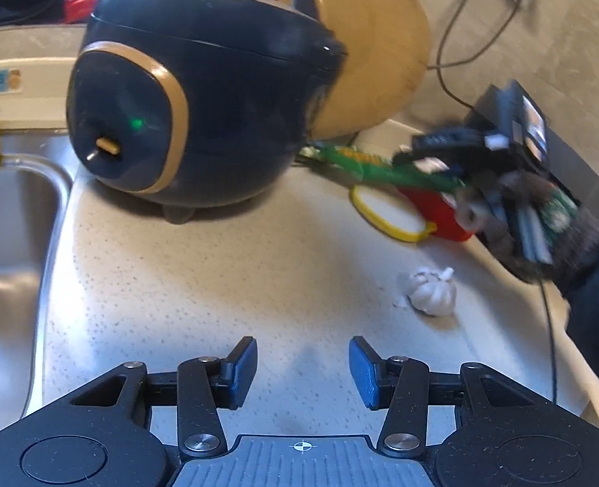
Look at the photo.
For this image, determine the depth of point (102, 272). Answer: Maybe 20.6 cm.
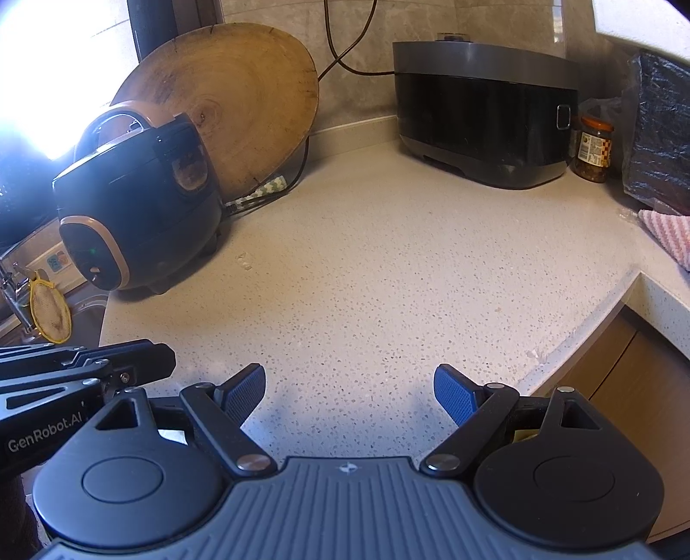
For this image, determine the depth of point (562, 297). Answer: Maybe 25.1 cm.
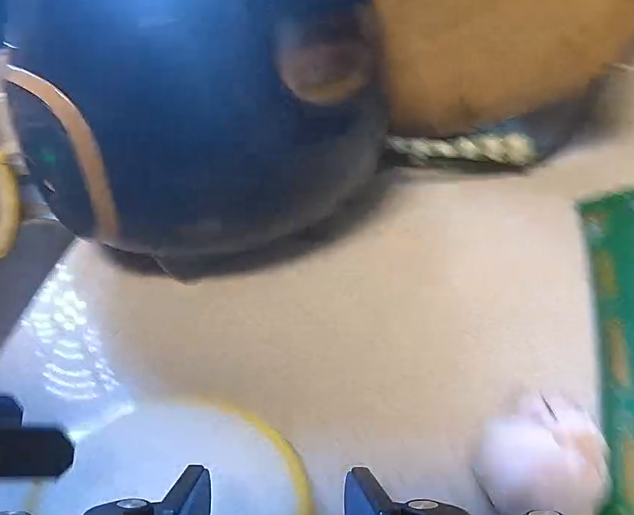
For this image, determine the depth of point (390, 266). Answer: Maybe 32.0 cm.
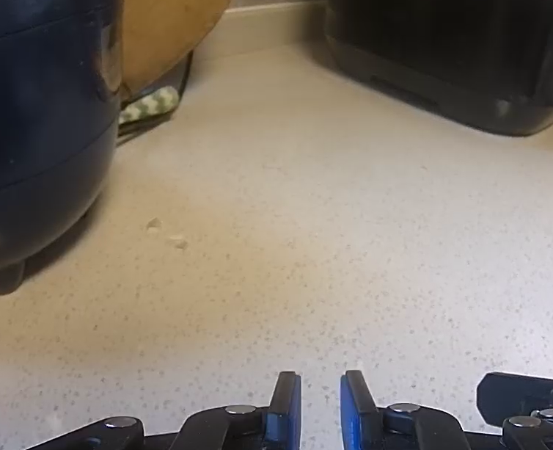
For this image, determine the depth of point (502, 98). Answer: Maybe 53.2 cm.
